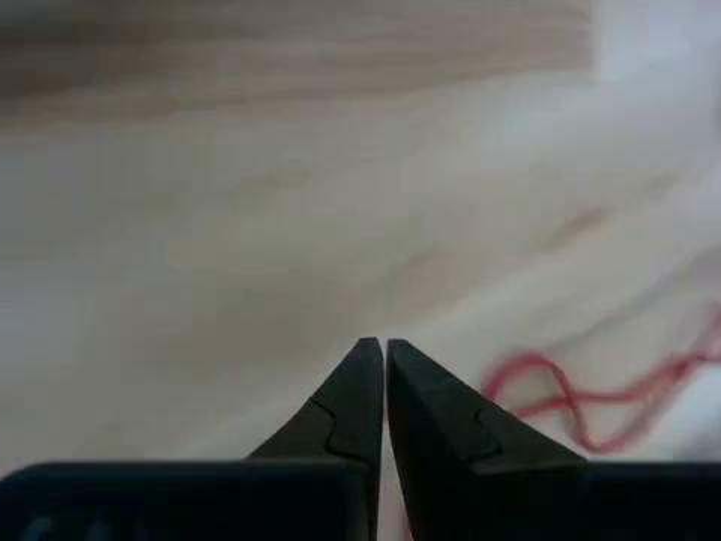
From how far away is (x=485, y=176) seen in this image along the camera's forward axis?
13.2cm

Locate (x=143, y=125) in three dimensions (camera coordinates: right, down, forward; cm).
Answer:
(-4.2, -2.8, 9.2)

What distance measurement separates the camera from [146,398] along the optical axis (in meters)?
0.107

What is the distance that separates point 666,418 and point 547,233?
12.4cm

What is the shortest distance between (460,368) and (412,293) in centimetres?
3.3

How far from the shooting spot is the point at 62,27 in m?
0.082

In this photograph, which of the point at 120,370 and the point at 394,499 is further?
the point at 394,499

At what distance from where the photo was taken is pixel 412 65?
11.3 cm

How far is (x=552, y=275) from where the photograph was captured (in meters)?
0.154

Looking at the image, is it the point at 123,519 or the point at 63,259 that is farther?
the point at 63,259

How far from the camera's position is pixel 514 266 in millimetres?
146

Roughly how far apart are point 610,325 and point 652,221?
0.125 feet

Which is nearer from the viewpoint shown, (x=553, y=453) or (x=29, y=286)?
(x=553, y=453)

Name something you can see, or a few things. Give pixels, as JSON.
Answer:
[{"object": "red bands", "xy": [609, 394]}]

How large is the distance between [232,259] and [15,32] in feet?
0.181

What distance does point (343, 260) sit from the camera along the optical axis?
119 millimetres

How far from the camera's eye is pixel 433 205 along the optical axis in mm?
127

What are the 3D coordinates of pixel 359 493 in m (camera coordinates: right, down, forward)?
(0.000, 0.016, 0.035)
